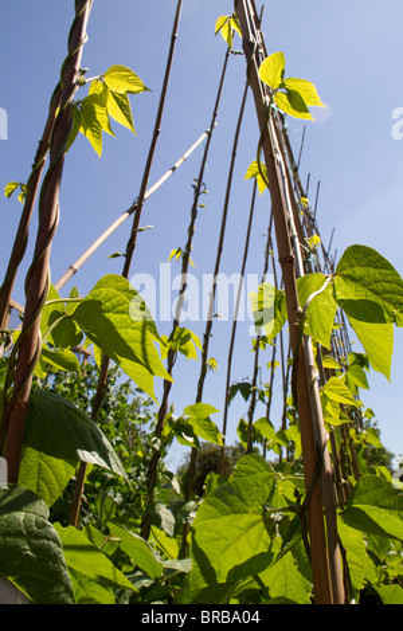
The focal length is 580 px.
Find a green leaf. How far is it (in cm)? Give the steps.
Location: (231, 524)
Endpoints: (199, 588), (262, 459)
Span in pixels = sqrt((262 - 199)^2 + (588 - 459)^2) = 144 px
Physical span ≈ 14.1 cm
Depth = focal length * physical span / span in pixels = 580 * 14.1 / 144 = 56.8 cm
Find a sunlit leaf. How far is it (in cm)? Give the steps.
Location: (273, 70)
Endpoints: (272, 89), (276, 53)
Span in pixels = sqrt((276 - 272)^2 + (89 - 53)^2) = 36 px
Physical span ≈ 4.3 cm
Depth = focal length * physical span / span in pixels = 580 * 4.3 / 36 = 69.3 cm
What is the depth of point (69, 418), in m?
0.541
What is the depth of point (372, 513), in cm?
57.8
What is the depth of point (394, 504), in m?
0.577
